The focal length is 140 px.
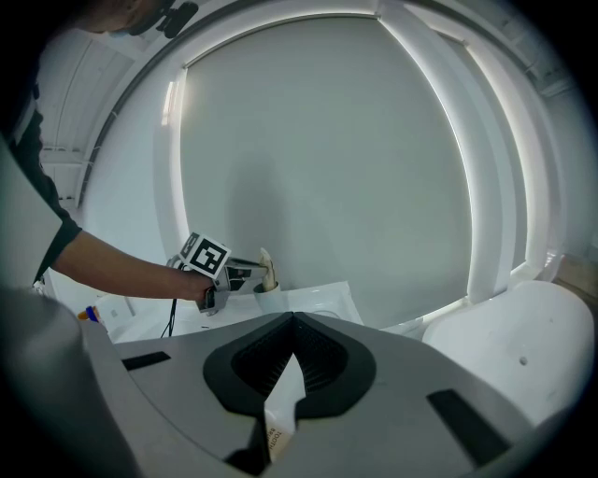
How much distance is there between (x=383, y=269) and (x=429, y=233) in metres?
0.269

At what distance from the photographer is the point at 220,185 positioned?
1.871 feet

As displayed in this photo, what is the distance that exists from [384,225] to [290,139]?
20.35 inches

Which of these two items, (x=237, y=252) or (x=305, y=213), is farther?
(x=237, y=252)

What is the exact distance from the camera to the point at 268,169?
53.4 centimetres

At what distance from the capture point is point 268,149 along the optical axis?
0.520 metres

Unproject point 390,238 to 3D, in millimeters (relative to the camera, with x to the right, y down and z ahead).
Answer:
(377, -12, 521)

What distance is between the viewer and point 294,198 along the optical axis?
0.542m

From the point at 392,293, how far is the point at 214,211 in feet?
2.972

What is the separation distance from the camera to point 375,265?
0.547 metres

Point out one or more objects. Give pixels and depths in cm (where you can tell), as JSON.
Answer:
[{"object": "cup", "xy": [269, 289], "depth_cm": 36.6}, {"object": "paper packet", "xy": [277, 430]}]

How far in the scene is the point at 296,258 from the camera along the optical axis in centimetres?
58.3

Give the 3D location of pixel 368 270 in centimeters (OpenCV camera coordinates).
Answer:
(29.6, 12.1, 55.3)

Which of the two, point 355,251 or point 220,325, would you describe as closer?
point 220,325

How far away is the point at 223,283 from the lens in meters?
0.254

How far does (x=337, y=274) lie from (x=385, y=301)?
275 mm

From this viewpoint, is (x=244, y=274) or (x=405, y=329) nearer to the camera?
(x=244, y=274)

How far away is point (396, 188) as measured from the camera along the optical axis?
0.485 m
